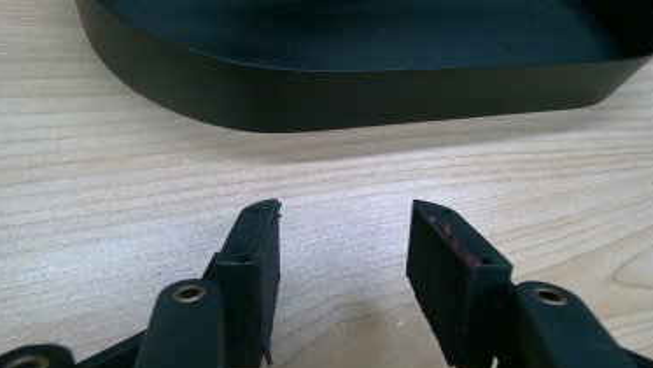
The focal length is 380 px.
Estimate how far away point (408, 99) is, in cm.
14.5
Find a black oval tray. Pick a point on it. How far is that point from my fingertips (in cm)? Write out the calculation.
Where the fingertips would meet: pixel (340, 235), depth ≈ 11.4 cm
Black oval tray: pixel (358, 83), depth ≈ 13.0 cm
Ahead = object depth - fingertip depth = 13.0 - 11.4 = 1.6 cm
Right of the fingertips ≈ 0.7 cm
Down from the fingertips ≈ -5.1 cm
Total distance = √(ahead² + right² + down²) = √(1.6² + 0.7² + (-5.1)²) = 5.4 cm
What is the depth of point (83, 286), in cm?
10.3
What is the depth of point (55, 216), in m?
0.11
